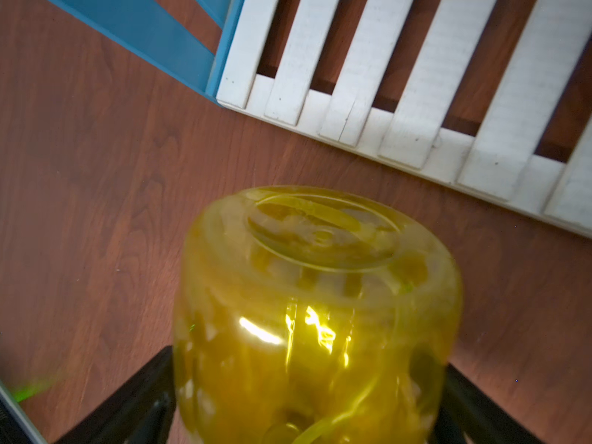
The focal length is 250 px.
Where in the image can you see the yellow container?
[313,307]

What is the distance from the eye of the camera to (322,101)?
0.407ft

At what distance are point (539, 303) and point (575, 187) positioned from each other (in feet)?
0.161

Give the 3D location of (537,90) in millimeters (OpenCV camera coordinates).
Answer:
(92, -47, 94)

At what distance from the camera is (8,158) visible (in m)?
0.260

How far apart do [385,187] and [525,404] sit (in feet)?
0.364

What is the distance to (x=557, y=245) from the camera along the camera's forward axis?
0.107 m

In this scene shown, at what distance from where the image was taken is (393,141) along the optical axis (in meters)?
0.113

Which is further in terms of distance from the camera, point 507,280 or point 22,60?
point 22,60

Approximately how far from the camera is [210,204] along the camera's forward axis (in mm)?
170

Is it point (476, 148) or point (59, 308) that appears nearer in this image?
point (476, 148)

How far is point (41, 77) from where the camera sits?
0.238 metres

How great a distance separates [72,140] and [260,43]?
203 millimetres

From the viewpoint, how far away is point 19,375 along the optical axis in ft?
0.854

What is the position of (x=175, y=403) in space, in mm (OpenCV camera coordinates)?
(-43, 61, 91)

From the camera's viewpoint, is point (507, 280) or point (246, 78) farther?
point (246, 78)

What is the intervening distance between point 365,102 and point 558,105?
0.075 metres

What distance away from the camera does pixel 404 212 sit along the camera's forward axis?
127 millimetres
